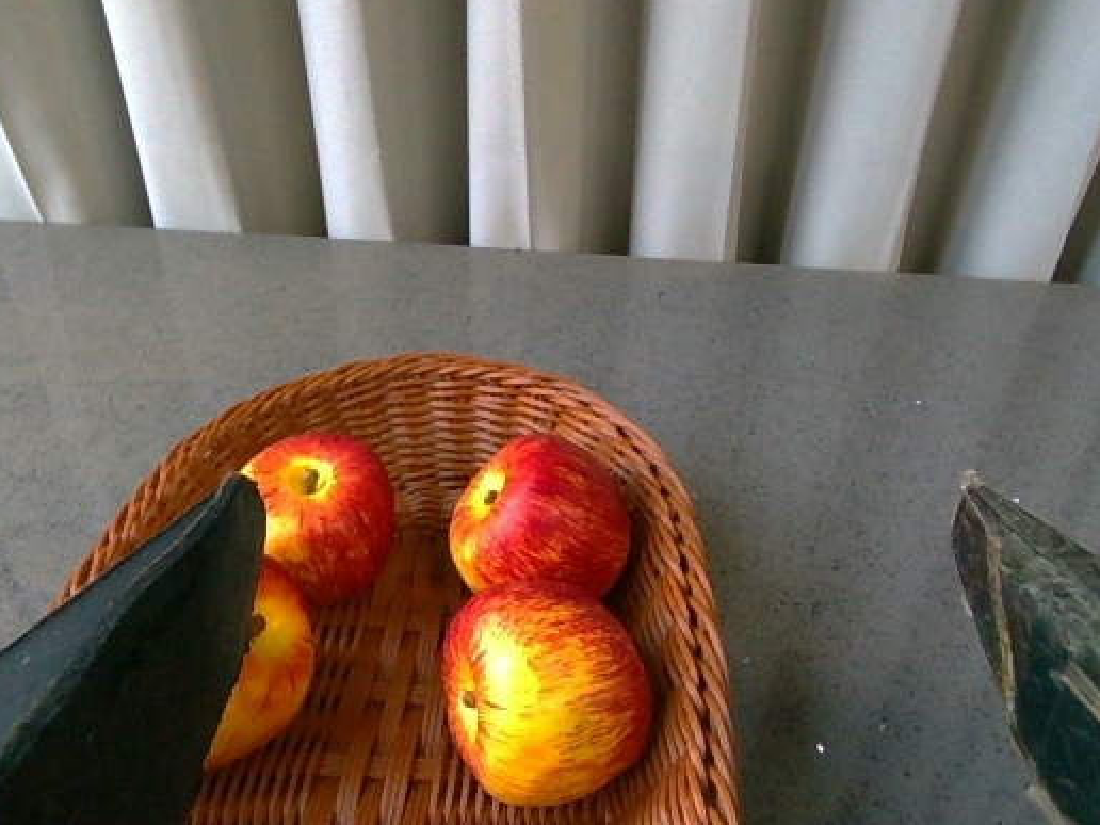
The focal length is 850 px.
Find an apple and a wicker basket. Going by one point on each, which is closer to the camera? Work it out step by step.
Apple: pixel (546, 678), depth: about 26.5 cm
Wicker basket: pixel (365, 753), depth: about 31.4 cm
Depths: 26.5 < 31.4
Answer: apple
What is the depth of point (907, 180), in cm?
63.9
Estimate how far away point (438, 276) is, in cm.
66.6
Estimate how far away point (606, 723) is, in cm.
26.9
